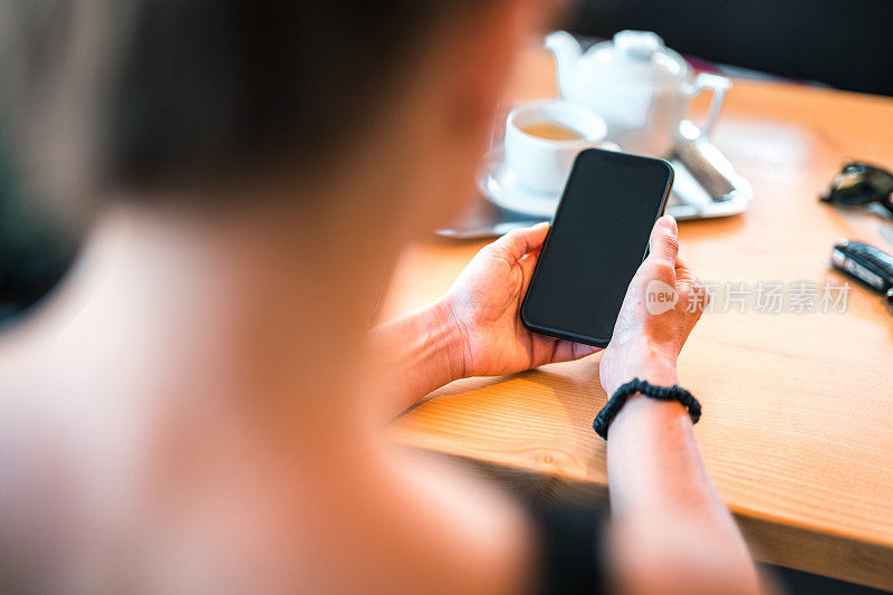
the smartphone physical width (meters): 0.07
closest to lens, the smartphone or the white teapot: smartphone
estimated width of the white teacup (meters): 0.09
